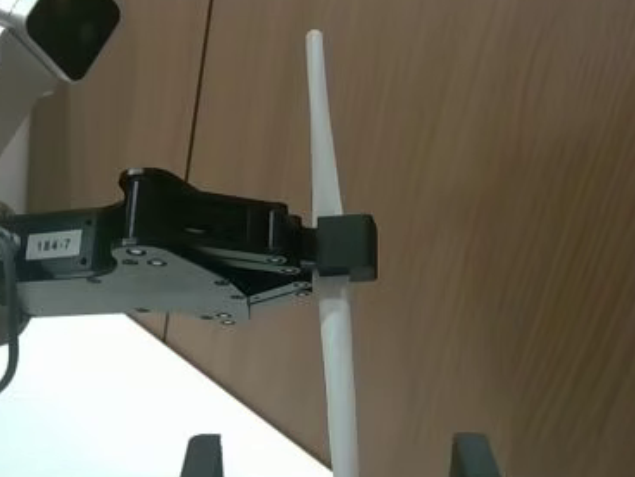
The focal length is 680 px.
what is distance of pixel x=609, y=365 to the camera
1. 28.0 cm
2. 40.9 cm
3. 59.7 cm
2

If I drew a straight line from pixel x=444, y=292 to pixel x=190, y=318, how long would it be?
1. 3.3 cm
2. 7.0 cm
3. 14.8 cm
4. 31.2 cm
4

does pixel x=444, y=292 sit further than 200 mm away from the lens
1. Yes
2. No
1

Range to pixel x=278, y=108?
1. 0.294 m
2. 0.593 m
2

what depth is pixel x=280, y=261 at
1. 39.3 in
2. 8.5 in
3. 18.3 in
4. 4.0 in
2

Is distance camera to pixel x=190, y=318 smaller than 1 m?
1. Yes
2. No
1

